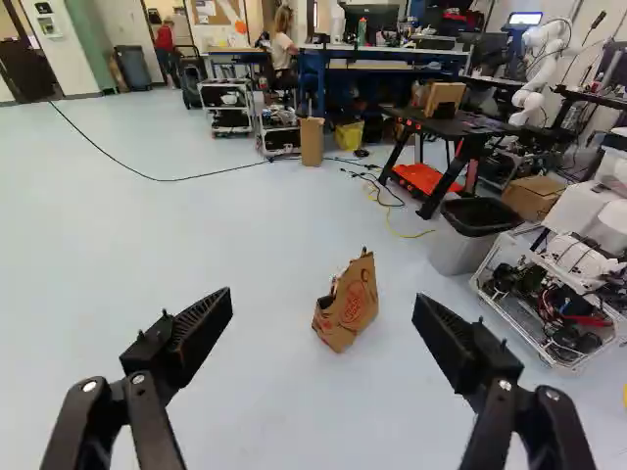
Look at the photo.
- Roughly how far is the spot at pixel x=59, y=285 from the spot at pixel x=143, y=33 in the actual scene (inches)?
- ~296.2in.
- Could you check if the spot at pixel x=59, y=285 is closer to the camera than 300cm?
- Yes.
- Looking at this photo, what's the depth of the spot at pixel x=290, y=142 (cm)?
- ~263.0cm.
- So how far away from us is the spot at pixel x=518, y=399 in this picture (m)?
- ~0.099m.
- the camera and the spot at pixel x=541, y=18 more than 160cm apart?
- Yes.
